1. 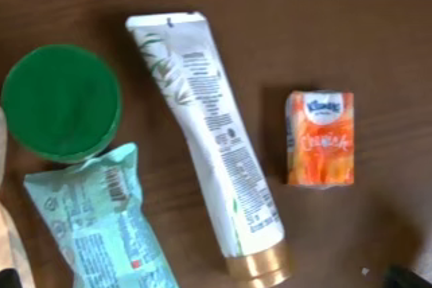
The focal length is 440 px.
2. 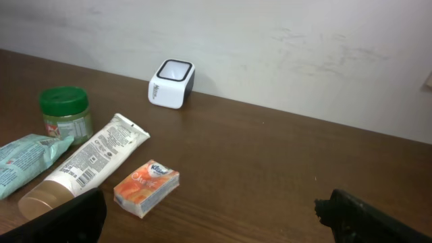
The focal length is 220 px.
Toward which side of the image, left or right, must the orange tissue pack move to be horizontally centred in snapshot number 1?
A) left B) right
A
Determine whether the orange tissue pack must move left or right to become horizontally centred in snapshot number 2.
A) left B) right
B
